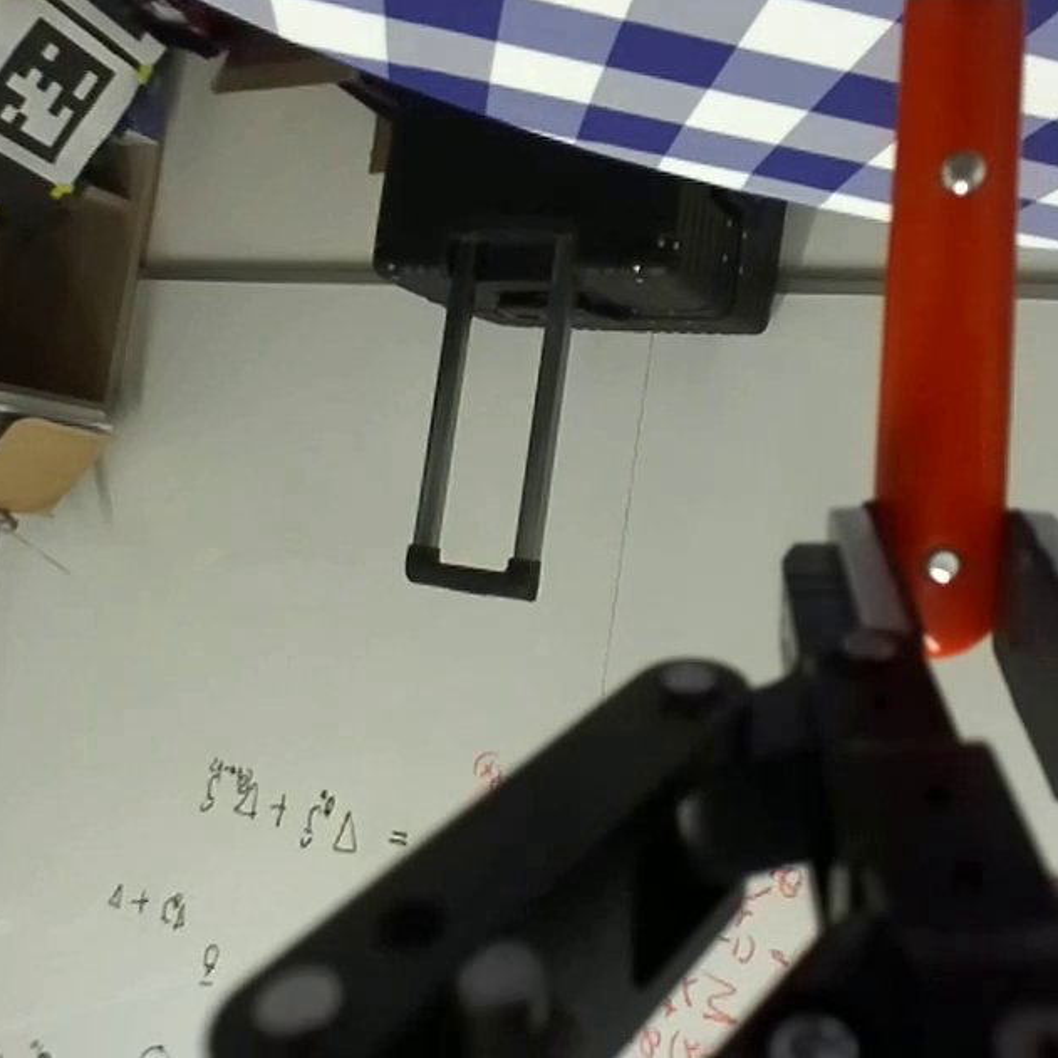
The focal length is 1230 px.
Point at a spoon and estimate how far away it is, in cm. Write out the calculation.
Location: (949, 304)
Opposite edges: (887, 250), (1014, 256)
Size in the image = sqrt((1014 - 887)**2 + (256 - 250)**2) = 127 px
Physical size ~ 1.6 cm
Distance = focal length * physical size / size in the image = 1230 * 1.6 / 127 = 15.5 cm
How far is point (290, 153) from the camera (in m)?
1.861
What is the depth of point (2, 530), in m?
1.908
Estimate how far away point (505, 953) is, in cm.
8.6
